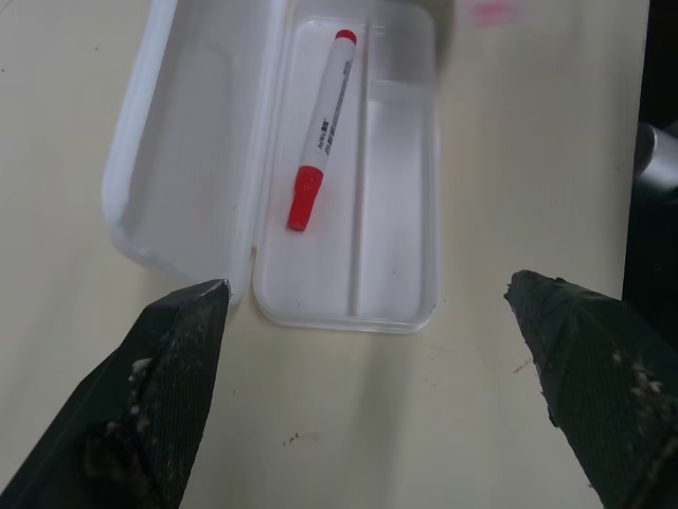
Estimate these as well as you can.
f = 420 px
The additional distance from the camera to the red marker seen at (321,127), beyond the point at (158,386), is 6in.
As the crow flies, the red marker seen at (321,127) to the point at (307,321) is 4in.
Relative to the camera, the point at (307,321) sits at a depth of 8in.
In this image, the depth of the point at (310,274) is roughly 8in.
